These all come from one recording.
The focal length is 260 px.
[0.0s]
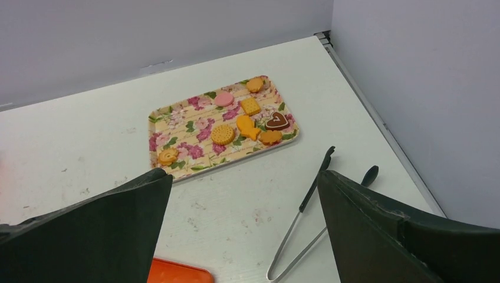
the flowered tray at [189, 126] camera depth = 563 millimeters.
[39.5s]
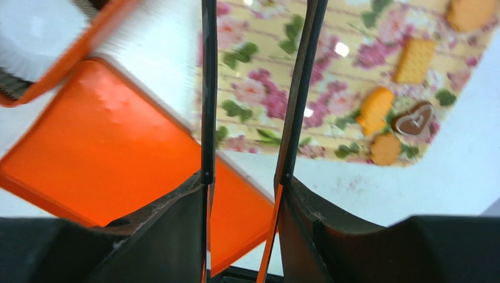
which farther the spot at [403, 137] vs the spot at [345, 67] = The spot at [403, 137].
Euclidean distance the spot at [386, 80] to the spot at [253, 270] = 365 millimeters.
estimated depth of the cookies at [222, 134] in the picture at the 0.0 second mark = 516 millimeters.
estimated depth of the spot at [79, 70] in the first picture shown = 722 millimeters.
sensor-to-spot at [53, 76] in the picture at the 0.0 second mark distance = 725 millimeters.
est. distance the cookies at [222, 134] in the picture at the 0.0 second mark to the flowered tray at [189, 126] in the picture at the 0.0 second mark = 94 millimeters.
